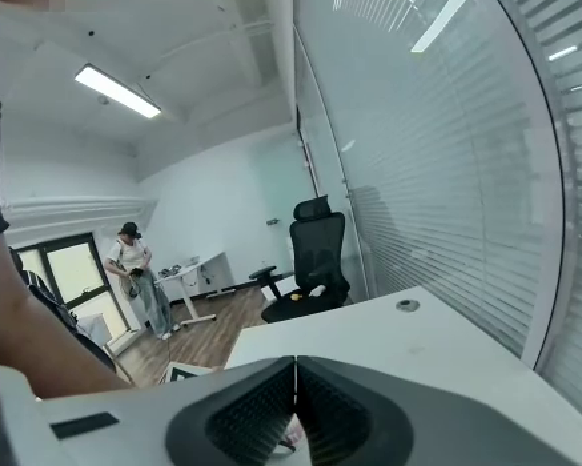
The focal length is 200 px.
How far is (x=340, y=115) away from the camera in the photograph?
948 millimetres

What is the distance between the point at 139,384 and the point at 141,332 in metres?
1.40

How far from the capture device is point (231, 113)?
3088 mm

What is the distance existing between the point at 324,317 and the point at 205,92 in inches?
148.60

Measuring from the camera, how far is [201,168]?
3181 mm

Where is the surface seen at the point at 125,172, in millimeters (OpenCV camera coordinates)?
(-2915, -1132, 3017)

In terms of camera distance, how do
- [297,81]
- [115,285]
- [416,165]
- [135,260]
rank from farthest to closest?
[115,285], [135,260], [297,81], [416,165]

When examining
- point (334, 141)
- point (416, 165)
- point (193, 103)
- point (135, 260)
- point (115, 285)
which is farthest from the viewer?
point (193, 103)

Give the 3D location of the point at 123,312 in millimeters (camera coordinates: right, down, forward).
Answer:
(-2646, 1163, 2507)

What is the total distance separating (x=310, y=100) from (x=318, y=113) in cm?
24.9

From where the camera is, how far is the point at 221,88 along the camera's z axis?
9.686ft

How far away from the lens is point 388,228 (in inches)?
29.64

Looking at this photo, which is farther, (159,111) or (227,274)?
(227,274)

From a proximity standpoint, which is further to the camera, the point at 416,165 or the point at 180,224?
the point at 180,224

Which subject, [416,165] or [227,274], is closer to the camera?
[416,165]

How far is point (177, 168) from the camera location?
10.483 feet

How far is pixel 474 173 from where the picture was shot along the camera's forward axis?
11.14 inches

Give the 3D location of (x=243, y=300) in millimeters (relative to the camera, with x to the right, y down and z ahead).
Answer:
(-720, 988, 2851)

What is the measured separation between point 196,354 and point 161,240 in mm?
2372

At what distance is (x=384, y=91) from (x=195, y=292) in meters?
3.81

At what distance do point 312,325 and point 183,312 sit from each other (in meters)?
3.15

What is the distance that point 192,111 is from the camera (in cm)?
310.0

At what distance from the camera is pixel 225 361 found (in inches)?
59.71
